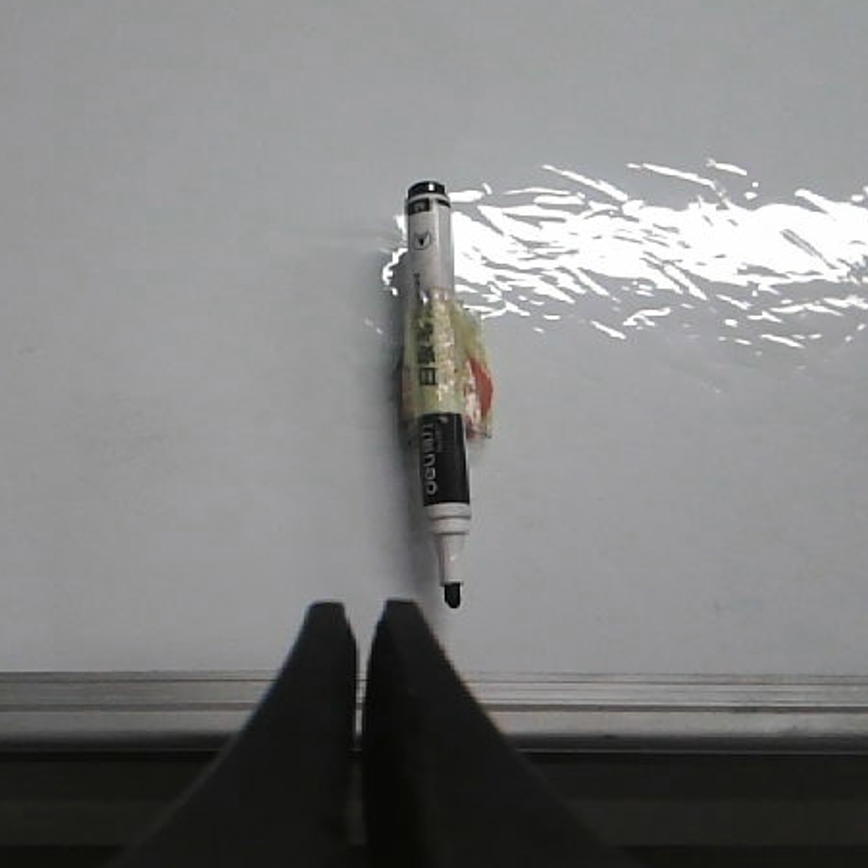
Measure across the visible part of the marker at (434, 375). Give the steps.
True span ≈ 12.9 cm
Edge pixels: (427, 181), (443, 589)
Apparent span = √((443 - 427)² + (589 - 181)²) = 408 px
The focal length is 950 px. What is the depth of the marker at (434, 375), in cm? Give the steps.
Depth = focal length · true span / apparent span = 950 · 12.9 / 408 = 30.0 cm
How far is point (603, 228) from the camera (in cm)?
33.9
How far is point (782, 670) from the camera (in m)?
0.29
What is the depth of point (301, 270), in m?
0.33
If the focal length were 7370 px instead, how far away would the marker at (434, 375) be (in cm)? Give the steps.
Depth = focal length · true span / apparent span = 7370 · 12.9 / 408 = 233.0 cm
